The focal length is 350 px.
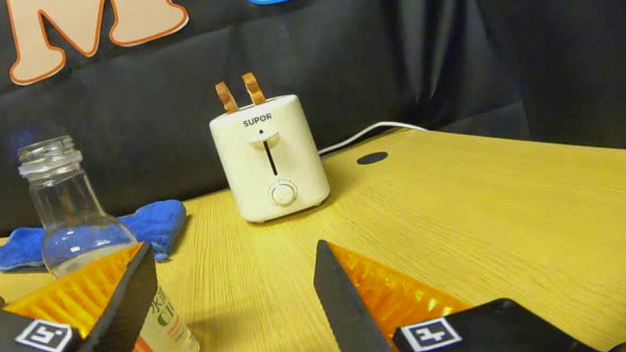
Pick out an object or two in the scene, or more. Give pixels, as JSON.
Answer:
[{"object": "water bottle", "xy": [88, 243]}]

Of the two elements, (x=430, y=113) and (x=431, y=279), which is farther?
(x=430, y=113)

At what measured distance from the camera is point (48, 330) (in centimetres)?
6.5

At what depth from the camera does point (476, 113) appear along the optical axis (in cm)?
74.4

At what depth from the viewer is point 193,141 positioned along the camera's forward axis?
59.9 centimetres

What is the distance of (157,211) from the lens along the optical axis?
0.504 metres

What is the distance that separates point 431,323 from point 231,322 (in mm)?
206

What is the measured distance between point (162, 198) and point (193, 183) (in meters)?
0.072

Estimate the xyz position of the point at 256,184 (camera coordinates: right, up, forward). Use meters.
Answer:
(-0.070, -0.013, 0.426)

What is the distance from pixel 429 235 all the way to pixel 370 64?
0.470m

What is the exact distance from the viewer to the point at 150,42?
513mm

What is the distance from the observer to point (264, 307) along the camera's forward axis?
26.5 cm

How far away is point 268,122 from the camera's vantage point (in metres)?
0.403

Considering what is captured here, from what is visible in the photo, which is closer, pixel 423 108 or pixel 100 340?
pixel 100 340

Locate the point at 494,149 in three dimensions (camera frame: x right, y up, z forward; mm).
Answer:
(270, 28, 456)

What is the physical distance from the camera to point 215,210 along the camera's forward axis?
1.829 feet

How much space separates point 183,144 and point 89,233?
0.468 metres

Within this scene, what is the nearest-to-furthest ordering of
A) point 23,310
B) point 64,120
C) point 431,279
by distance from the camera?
point 23,310 < point 431,279 < point 64,120
